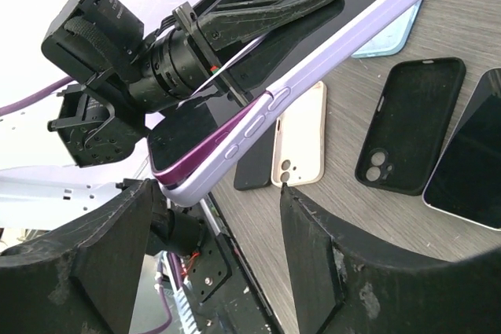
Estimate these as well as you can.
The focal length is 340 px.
Work out how far the black phone case near <424, 82> is from the camera's viewpoint. Report lengths in millimetres. Return JSON.
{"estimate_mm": 364}
Work out how far the blue case near <384, 45> is from the camera's viewpoint. Report lengths in millimetres. Return JSON.
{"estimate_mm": 420}
Work out how far the beige case near <301, 121> is from the camera's viewpoint. Report lengths in millimetres. Return JSON.
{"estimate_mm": 475}
To grasp the black phone case near <424, 82>, what opening width is needed in millimetres? Return JSON.
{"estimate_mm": 80}
